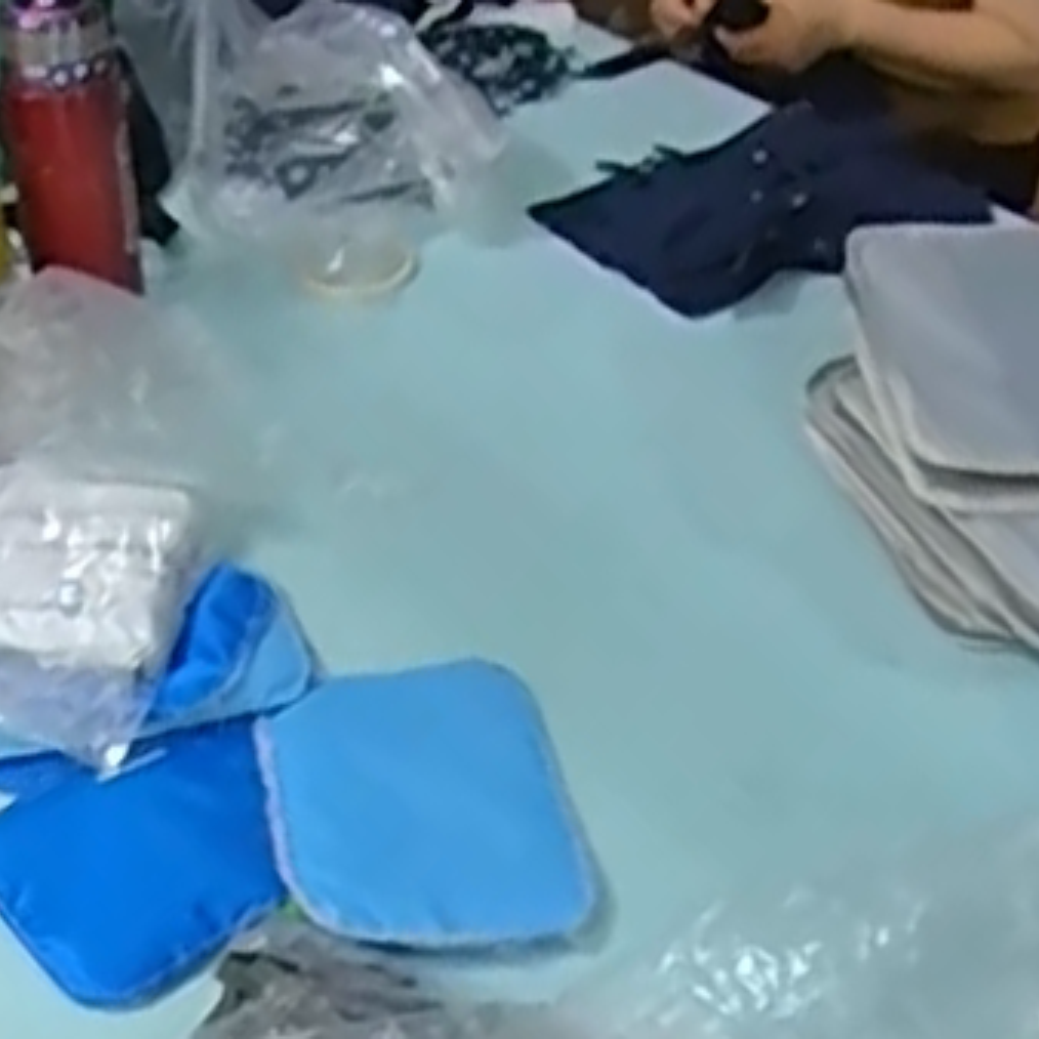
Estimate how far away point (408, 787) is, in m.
0.877
